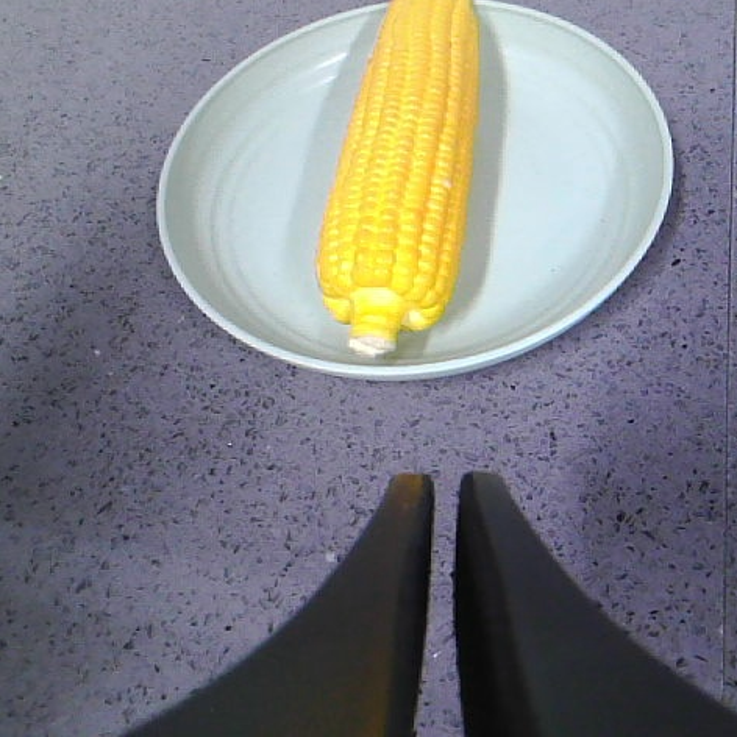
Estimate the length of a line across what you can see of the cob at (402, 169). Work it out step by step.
Actual size: about 4.7 cm
Endpoints: (339, 161), (471, 179)
Size in pixels = sqrt((471 - 339)^2 + (179 - 161)^2) = 133 px
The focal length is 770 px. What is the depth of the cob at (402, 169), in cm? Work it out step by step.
Distance from the camera = focal length * actual size / size in pixels = 770 * 4.7 / 133 = 27.2 cm
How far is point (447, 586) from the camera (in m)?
0.236
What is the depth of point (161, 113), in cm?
36.4
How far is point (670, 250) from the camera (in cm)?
28.7
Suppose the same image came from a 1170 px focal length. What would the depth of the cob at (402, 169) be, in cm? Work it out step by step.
Distance from the camera = focal length * actual size / size in pixels = 1170 * 4.7 / 133 = 41.3 cm
